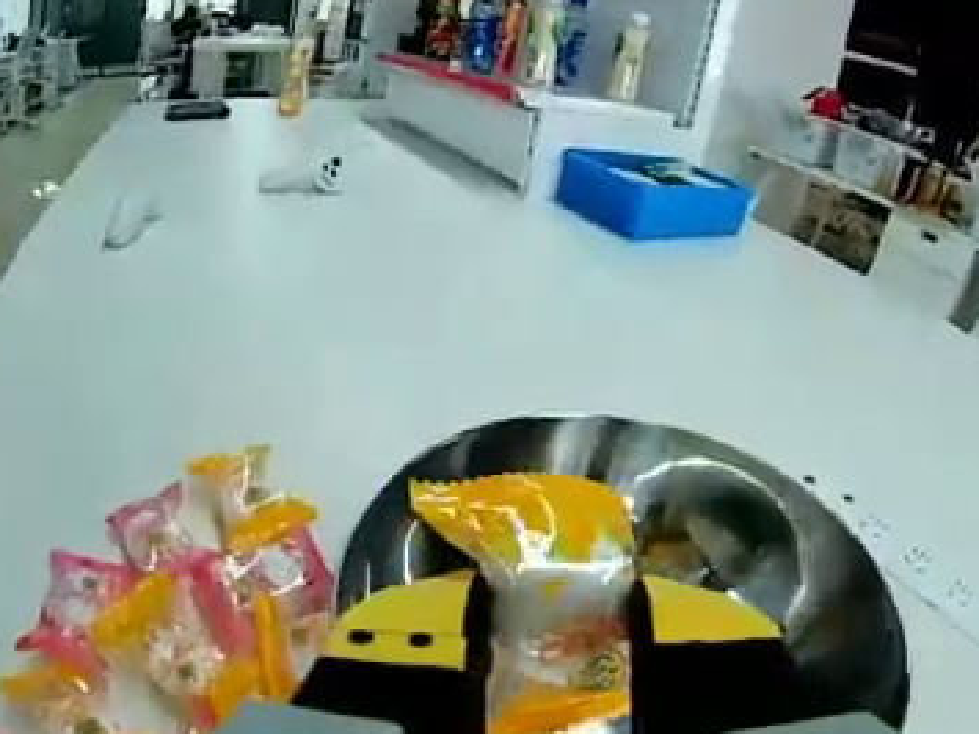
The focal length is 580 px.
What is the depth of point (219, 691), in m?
0.15
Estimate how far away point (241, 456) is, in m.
0.27
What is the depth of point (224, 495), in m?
0.24
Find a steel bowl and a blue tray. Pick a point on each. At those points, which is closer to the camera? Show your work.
Steel bowl: pixel (721, 520), depth ≈ 22.7 cm
Blue tray: pixel (641, 208), depth ≈ 79.7 cm
Compare the depths: 22.7 < 79.7
Closer: steel bowl
